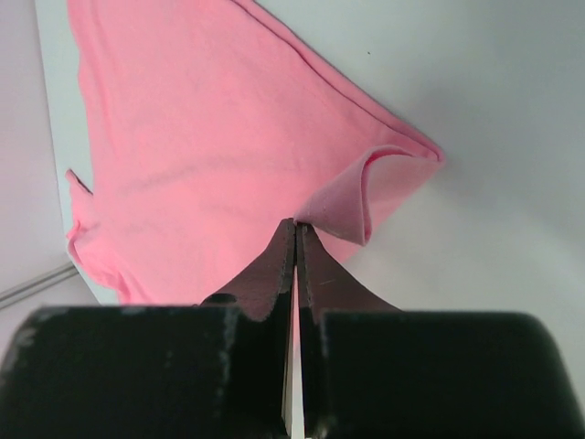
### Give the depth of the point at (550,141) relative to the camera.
0.169 metres

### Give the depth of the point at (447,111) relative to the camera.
0.195 metres

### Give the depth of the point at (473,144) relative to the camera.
0.191 metres

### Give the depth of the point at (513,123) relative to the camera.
0.177 metres

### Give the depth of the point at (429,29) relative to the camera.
0.190 metres

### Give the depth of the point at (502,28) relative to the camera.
0.170 metres

